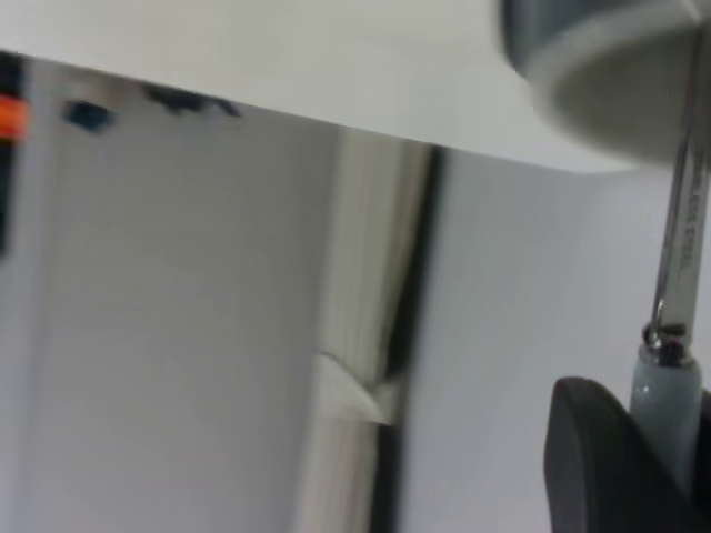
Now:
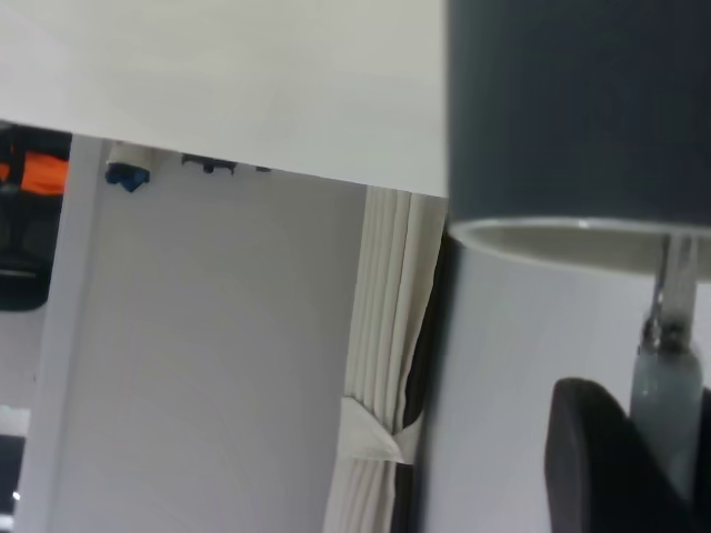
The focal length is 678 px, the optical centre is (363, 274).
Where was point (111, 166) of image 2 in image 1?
[76, 108]
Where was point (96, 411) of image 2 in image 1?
[61, 364]
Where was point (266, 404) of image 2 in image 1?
[237, 360]
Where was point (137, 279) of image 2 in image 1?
[103, 228]
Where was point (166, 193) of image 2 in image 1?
[134, 140]
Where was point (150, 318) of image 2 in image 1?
[117, 269]
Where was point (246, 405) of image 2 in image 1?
[216, 360]
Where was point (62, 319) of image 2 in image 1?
[25, 268]
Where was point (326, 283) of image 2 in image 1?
[300, 238]
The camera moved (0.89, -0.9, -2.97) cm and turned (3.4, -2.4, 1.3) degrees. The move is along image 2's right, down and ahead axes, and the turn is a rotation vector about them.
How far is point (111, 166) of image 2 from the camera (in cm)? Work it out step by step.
Match in image 1: (76, 108)
Lens distortion: small
With the camera's turn undone = (76, 108) rotated by (-3.4, 2.4, -1.3) degrees = (109, 158)
Disparity in y = 158 - 166 = -8 px, too small to triangulate
Estimated depth: about 147.7 cm
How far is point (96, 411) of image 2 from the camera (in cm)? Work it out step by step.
Match in image 1: (61, 364)
Lens distortion: small
With the camera's turn undone = (61, 364) rotated by (-3.4, 2.4, -1.3) degrees = (94, 410)
Disparity in x = 94 - 96 = -2 px, too small to triangulate
Estimated depth: about 152.6 cm
